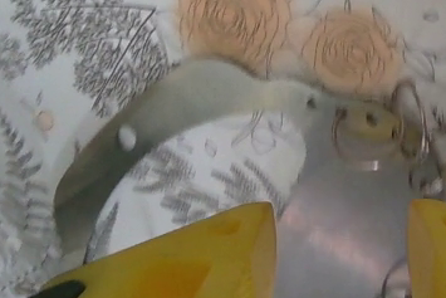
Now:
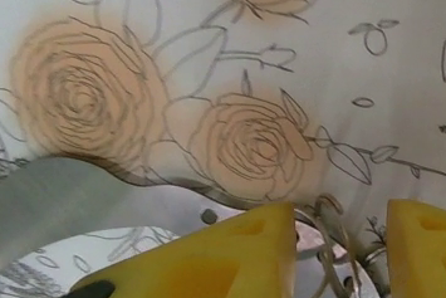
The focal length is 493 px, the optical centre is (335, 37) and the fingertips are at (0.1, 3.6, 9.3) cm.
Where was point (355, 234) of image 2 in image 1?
[423, 116]
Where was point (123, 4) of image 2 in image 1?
out of view
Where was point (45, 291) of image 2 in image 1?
[180, 172]
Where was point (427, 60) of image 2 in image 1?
out of view
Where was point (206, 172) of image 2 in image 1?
[313, 71]
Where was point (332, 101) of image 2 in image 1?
[408, 16]
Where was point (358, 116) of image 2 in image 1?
[427, 28]
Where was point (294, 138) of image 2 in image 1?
[379, 45]
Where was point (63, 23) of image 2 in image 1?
out of view
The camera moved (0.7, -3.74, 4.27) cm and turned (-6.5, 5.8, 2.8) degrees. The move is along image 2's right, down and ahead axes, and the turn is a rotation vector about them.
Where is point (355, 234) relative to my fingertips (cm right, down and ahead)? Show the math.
Same point in image 1: (423, 116)
Lens distortion: small
Without the rotation = (423, 116) rotated by (6.5, -5.8, -2.8) degrees = (374, 56)
Disparity in y = 56 - 234 = -178 px
Pixels from centre = 56 - 37 = 19 px
Depth = (focal length * move down - pixels from centre * move ahead) / disparity = (493 * (-3.74) - 19 * 4.27) / (-178) = (-1843.82 - 81.13) / (-178) = -1924.95 / (-178) = 10.8 cm
Right of the camera = (x - centre x) * depth / focal length = (355 - 335) * 10.8 / 493 = 0.4 cm
Down from the camera = (y - centre y) * depth / focal length = (234 - 37) * 10.8 / 493 = 4.3 cm
From the fingertips = (right, down, depth) - fingertips = (0.4, 4.3, 10.8) - (0.1, 3.6, 9.3) = (0.3, 0.7, 1.5) cm
Would the fingertips close on that exact spot? maybe
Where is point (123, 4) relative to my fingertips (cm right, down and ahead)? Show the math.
Same point in image 1: out of view, so can't triangulate
Estimated depth ≈ 10.7 cm
Right of the camera = (x - centre x) * depth / focal length = (123 - 335) * 10.7 / 493 = -4.6 cm
Down from the camera = (y - centre y) * depth / focal length = (4 - 37) * 10.7 / 493 = -0.7 cm
From the fingertips = (right, down, depth) - fingertips = (-4.6, -0.7, 10.7) - (0.1, 3.6, 9.3) = (-4.7, -4.3, 1.4) cm
Would the fingertips close on that exact spot? no
